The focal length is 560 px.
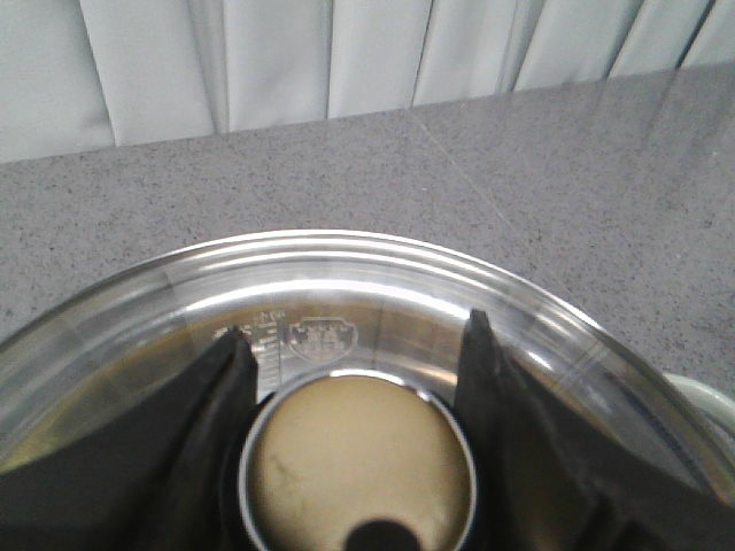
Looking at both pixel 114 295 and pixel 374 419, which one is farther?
pixel 114 295

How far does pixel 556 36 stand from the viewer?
0.593 meters

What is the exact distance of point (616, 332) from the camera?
1.250ft

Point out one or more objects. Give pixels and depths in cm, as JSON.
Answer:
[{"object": "moulded emblem", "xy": [319, 340], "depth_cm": 21.8}, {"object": "round knob", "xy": [362, 465], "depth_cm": 9.4}]

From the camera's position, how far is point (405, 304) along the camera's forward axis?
0.704ft

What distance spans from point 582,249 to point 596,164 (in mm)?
131

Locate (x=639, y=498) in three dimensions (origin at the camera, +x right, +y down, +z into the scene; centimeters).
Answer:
(3.2, 2.9, 6.7)

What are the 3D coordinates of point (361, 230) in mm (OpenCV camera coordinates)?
(-6, -15, 431)

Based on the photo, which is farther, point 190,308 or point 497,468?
point 190,308

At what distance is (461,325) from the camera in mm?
209

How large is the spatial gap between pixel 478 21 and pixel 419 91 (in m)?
0.084

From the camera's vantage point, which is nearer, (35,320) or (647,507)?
(647,507)

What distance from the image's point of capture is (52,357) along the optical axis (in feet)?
0.574

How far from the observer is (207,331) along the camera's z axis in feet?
0.660

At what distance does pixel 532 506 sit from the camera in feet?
0.277

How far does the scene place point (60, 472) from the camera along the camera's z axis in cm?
6.8

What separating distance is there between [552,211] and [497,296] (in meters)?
0.290

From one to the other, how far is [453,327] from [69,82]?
36.6 cm
